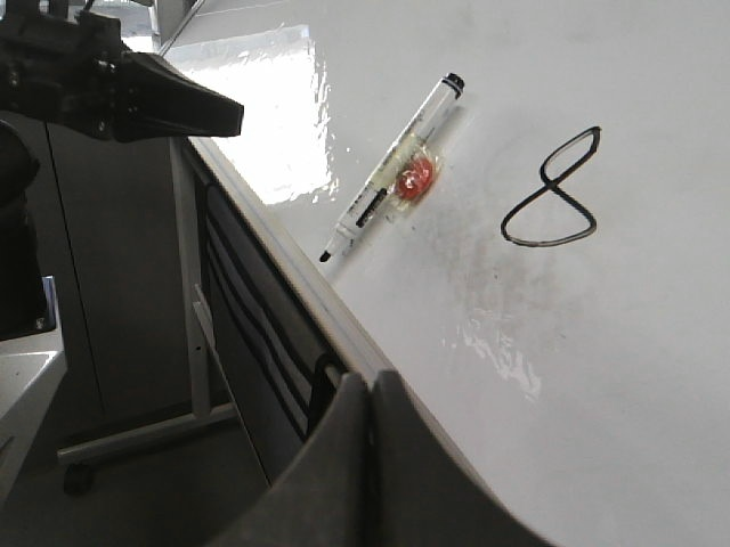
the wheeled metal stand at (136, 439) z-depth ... 126.4 cm
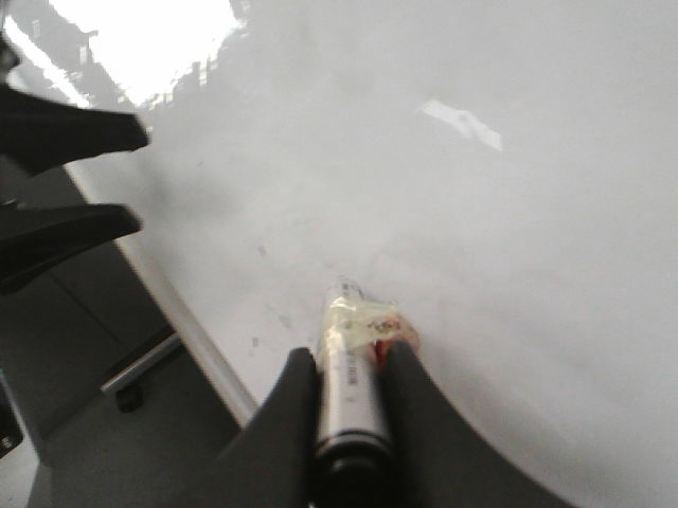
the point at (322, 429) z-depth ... 8.4 cm
